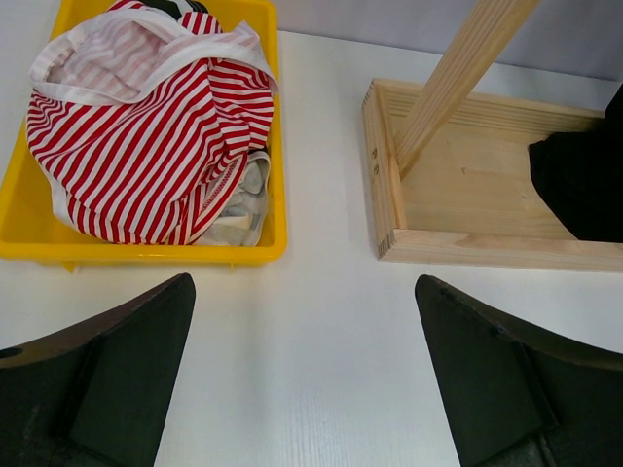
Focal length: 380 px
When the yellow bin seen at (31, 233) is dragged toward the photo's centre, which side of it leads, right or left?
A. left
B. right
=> B.
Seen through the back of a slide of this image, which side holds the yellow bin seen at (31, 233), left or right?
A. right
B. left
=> A.
